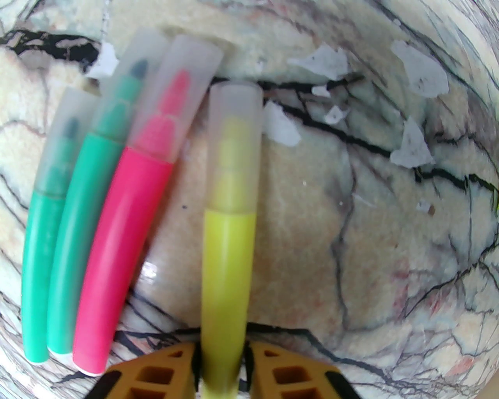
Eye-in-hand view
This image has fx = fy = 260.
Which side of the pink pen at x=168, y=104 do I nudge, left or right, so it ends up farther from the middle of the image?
right
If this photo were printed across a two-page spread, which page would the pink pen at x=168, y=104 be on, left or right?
left
